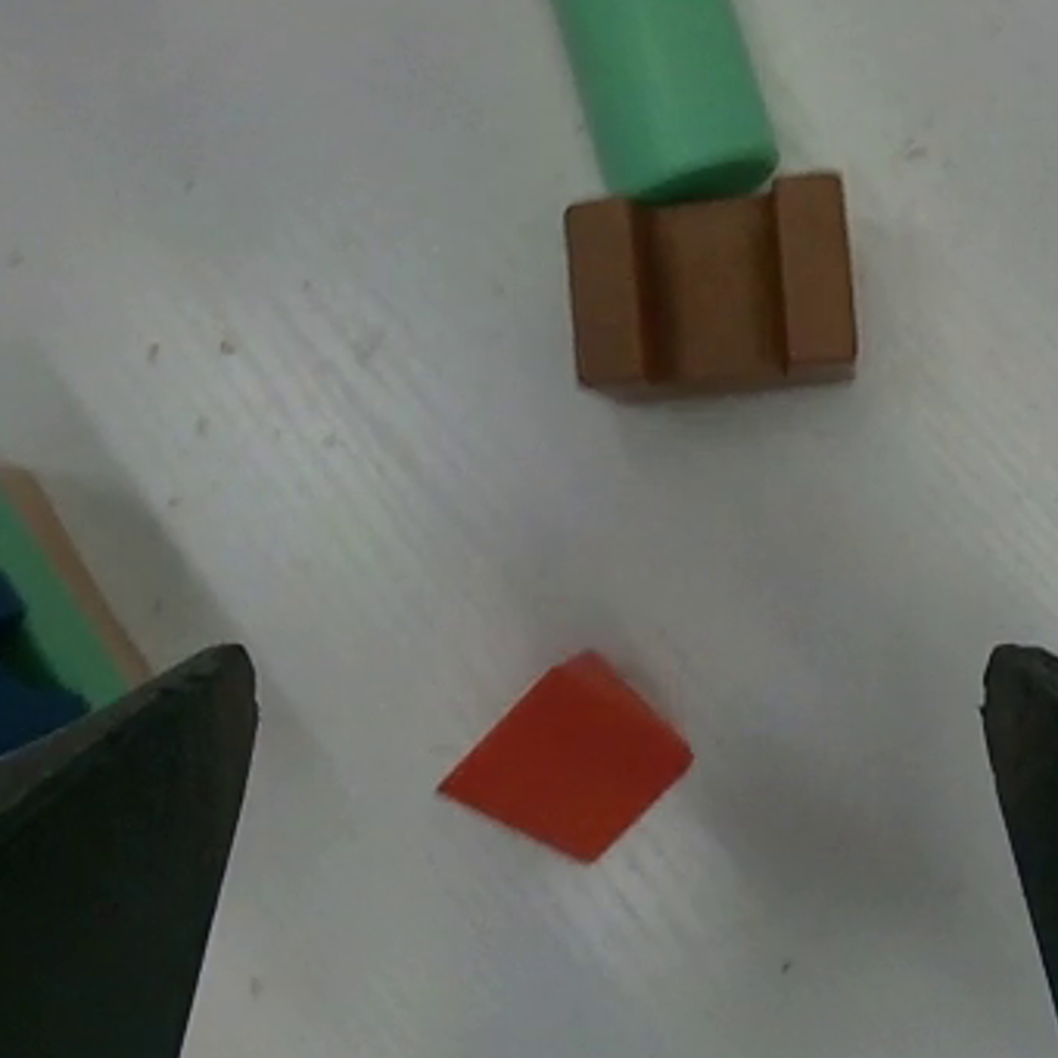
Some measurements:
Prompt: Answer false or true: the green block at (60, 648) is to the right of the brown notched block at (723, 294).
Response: false

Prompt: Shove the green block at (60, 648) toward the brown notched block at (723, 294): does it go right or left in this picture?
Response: right

